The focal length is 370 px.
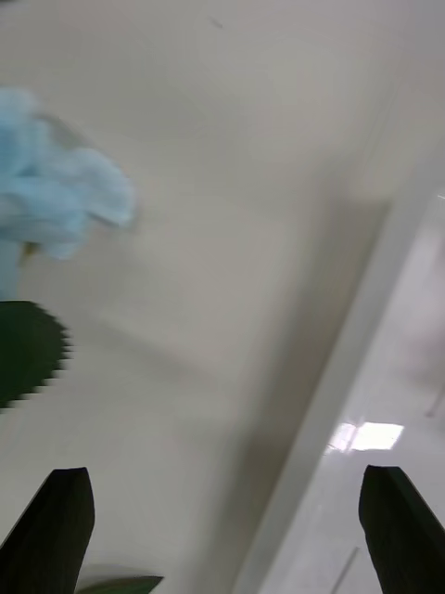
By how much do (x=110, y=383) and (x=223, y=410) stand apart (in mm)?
62

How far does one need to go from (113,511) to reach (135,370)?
0.099 m

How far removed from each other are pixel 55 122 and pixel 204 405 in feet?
0.492

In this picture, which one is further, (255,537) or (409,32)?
(255,537)

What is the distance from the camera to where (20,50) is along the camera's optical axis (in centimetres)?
13.8

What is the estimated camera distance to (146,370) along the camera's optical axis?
18.7 centimetres

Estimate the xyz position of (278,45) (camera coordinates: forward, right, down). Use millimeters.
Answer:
(143, 24, -100)

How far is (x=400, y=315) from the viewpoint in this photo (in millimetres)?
182

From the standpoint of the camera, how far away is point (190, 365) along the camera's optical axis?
0.188 metres

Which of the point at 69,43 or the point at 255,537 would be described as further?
the point at 255,537

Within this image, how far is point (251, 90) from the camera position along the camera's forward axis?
14.8cm

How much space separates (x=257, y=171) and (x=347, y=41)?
0.060 m

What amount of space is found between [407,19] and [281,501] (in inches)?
9.83

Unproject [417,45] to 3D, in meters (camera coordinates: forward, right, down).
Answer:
(0.146, 0.081, -0.102)

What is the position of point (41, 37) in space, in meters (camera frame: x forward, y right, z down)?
(0.137, -0.067, -0.099)

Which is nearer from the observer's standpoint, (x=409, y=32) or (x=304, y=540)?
(x=409, y=32)

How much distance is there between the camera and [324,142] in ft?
0.512

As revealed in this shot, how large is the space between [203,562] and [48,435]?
0.446 ft

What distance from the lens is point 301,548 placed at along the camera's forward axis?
233mm

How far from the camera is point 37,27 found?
13.6 cm

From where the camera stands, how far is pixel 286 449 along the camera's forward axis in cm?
21.0
